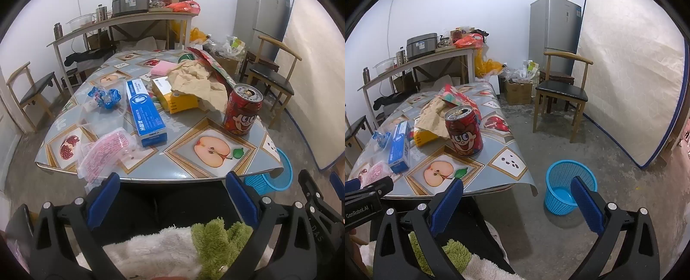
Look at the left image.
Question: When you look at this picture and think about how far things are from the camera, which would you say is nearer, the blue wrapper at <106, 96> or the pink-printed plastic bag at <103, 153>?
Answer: pink-printed plastic bag

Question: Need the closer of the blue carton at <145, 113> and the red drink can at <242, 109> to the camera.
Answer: red drink can

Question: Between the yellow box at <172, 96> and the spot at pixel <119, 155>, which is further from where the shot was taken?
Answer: yellow box at <172, 96>

